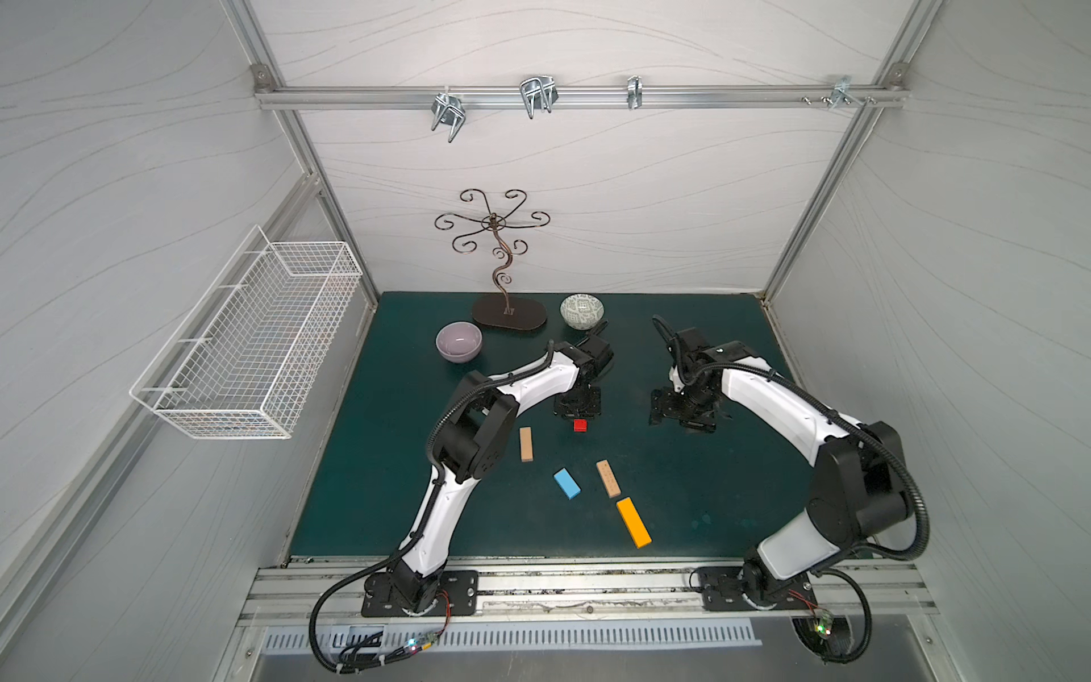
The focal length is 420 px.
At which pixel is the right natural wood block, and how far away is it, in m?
(612, 489), 0.864 m
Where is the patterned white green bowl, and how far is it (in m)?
(581, 311), 1.189 m
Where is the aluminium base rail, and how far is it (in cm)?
(523, 590), 76.4 cm
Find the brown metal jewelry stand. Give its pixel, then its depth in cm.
(525, 314), 117.9 cm
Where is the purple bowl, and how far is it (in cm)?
(459, 341), 109.1 cm
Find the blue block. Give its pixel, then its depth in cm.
(568, 485), 87.2 cm
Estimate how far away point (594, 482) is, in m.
0.884
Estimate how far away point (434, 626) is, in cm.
71.5
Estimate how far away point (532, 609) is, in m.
0.739
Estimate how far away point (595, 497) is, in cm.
86.6
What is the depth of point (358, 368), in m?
1.088
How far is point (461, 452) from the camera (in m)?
0.570
